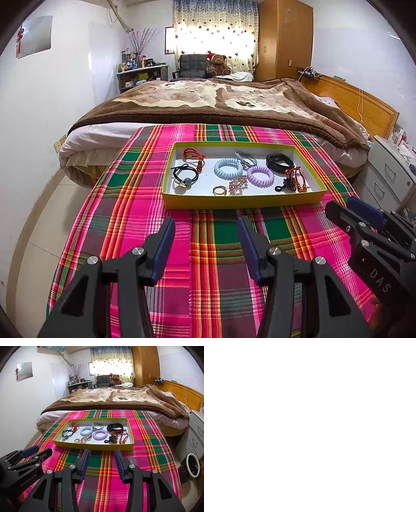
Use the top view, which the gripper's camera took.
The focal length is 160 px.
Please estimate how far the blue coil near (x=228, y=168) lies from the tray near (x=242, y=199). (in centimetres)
~10.2 centimetres
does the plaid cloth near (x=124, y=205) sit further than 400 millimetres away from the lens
No
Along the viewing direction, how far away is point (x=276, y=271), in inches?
Somewhere near 2.4 inches.
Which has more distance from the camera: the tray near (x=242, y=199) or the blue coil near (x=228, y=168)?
the blue coil
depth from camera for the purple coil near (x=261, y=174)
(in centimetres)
Somewhere near 29.9 centimetres.
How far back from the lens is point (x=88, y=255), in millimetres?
Somewhere near 161 millimetres.
